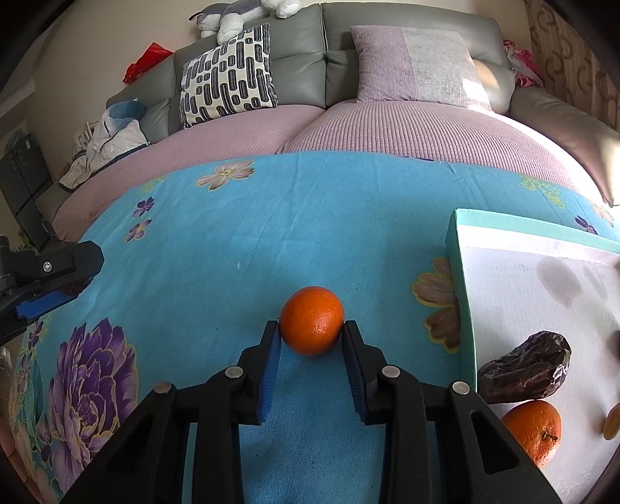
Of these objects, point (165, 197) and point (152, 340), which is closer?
point (152, 340)

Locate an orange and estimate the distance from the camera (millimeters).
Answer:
[312, 315], 108 millimeters

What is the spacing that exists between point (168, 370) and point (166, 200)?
0.250m

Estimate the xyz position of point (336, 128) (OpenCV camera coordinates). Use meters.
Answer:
(0.049, -0.250, 0.376)

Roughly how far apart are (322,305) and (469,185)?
218 millimetres

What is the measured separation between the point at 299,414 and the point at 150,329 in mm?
127

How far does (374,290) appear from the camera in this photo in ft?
0.473

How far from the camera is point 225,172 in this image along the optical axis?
0.302 m

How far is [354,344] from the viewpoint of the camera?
0.098 meters

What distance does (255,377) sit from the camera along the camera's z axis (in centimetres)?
7.7

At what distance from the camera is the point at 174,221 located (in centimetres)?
24.0

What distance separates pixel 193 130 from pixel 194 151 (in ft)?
0.862

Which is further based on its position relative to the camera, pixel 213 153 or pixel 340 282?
pixel 213 153

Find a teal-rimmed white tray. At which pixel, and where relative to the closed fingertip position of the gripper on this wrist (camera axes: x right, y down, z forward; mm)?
(459, 272), offset (83, -33, -16)

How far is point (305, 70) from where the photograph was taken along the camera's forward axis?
0.656m

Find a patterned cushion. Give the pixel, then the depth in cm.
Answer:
(228, 78), 58.0 cm

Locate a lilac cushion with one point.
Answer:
[414,66]

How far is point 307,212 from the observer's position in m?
0.207

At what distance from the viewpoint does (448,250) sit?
0.152m

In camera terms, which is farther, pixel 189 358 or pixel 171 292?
pixel 171 292

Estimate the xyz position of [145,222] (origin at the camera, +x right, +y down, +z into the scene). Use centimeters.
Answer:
(-21.5, -5.8, 25.5)
